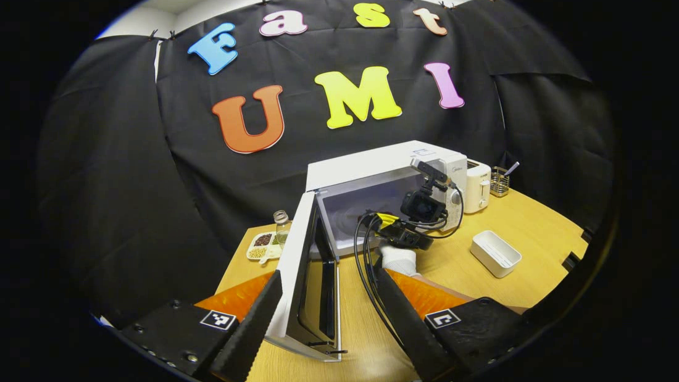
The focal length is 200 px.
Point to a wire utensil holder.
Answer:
[500,181]

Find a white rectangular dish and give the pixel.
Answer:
(495, 252)

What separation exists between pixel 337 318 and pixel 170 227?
780 millimetres

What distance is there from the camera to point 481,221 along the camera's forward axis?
1.691 feet

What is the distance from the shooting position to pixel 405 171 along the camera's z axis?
0.44 m

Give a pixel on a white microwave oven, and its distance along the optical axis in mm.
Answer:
(385, 163), 501 mm

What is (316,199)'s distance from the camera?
1.413ft

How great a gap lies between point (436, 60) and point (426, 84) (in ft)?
0.65

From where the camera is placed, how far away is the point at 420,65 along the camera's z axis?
74.6cm

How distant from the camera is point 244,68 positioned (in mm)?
639

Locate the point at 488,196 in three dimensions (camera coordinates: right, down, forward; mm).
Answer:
(505, 24, 528)

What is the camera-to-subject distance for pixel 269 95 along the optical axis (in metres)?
0.71

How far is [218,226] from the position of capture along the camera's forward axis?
832 mm

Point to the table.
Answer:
(533, 234)

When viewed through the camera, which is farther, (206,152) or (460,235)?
(206,152)

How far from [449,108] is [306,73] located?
73.1 cm

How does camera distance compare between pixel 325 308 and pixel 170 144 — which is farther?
pixel 170 144

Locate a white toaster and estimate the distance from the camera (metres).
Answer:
(476,186), 0.508 metres

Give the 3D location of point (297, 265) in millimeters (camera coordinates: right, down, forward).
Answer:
(-49, 98, 211)

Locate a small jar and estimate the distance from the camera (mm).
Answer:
(281, 224), 419 mm

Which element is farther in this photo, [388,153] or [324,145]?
[324,145]

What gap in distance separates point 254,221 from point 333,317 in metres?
0.72

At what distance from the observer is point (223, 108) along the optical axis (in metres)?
0.68
